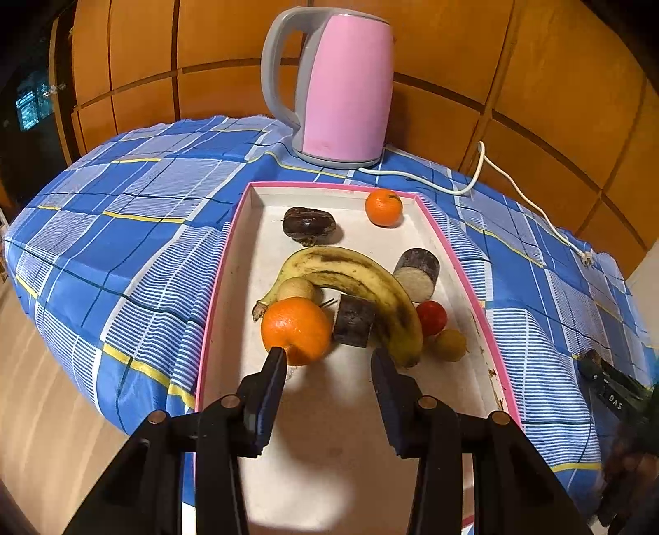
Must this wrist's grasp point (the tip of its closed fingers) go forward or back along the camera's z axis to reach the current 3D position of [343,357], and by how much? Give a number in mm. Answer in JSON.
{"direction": "forward", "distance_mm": 31}

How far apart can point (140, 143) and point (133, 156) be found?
10.1 cm

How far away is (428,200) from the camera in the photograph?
0.948 ft

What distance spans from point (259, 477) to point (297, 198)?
0.246 m

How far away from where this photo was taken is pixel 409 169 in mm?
370

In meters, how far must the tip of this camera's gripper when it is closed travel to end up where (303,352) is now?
0.014

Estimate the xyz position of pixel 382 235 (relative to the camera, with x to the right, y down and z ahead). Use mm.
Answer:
(55, -53, 250)

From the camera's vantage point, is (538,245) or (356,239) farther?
(538,245)

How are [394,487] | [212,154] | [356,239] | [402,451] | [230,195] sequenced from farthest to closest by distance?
[212,154] > [230,195] > [356,239] > [394,487] > [402,451]

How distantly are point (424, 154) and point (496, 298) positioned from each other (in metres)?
0.387

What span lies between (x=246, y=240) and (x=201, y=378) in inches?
5.23

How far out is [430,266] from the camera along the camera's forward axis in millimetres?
180

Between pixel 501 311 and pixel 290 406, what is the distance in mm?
195

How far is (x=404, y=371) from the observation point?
0.159 meters

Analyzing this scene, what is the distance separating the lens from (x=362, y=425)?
13.4 centimetres

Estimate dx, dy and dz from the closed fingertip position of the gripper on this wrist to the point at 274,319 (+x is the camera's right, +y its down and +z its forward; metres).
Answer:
(-0.028, -0.017, 0.004)

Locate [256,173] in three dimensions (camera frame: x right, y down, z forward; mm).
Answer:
(-90, -144, 288)

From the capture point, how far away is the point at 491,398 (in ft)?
0.456

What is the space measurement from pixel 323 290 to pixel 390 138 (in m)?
0.424

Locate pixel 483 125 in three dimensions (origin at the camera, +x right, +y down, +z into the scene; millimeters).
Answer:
(314, -326, 359)

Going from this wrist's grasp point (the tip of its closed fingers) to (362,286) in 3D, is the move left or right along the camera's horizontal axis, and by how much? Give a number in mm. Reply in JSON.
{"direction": "right", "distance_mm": 25}

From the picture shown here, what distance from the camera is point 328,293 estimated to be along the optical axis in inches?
7.63

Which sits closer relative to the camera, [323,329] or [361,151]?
[323,329]

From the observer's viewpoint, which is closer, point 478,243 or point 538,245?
point 478,243

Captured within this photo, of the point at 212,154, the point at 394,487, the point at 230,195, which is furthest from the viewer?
the point at 212,154

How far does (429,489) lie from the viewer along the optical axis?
4.1 centimetres

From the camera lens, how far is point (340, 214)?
26.1 centimetres
